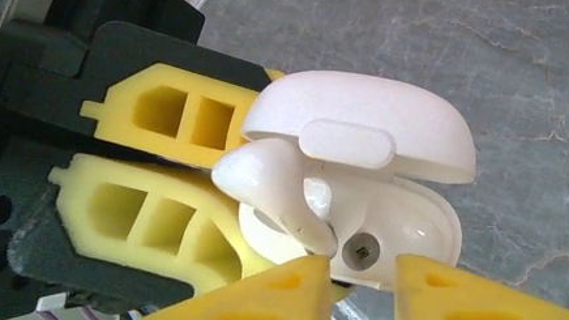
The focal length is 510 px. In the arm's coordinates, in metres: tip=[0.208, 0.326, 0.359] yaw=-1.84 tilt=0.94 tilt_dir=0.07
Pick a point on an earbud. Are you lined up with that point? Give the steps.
Earbud: at (261, 174)
Where the gripper would land, going straight down: (379, 279)
Offset right in the picture ≈ -0.010 m
Offset up in the picture ≈ 0.016 m
Picture right, in the arm's axes = (cos(yaw), sin(yaw)) = (cos(-1.84), sin(-1.84)) = (-0.266, -0.964)
Picture up, in the arm's axes = (-sin(yaw), cos(yaw)) = (0.964, -0.266)
Move = offset right × picture right + offset up × picture up = -0.010 × (-0.266, -0.964) + 0.016 × (0.964, -0.266) = (0.018, 0.005) m
Target = tip + move = (0.208, 0.326) + (0.018, 0.005) = (0.226, 0.331) m
Length of the move = √(0.018² + 0.005²) = 0.019 m
Lined up (within 0.02 m)? 0.019 < 0.02, so yes
